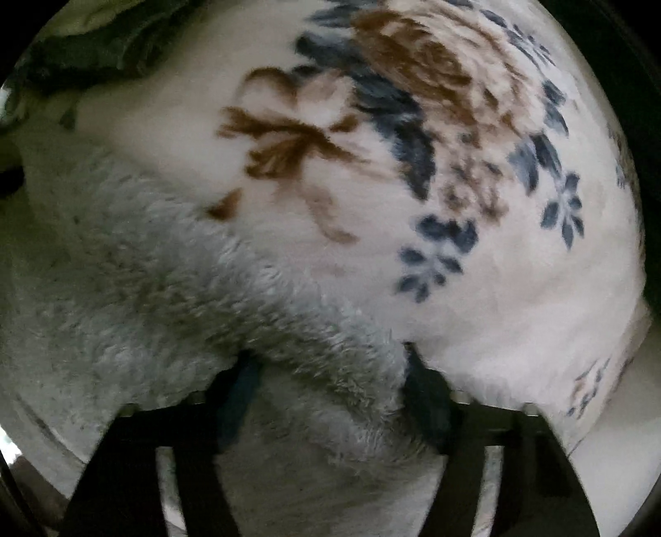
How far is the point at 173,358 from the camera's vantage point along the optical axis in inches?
2.89

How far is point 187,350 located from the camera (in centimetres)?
7.4

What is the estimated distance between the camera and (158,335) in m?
0.072

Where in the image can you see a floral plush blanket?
[516, 268]
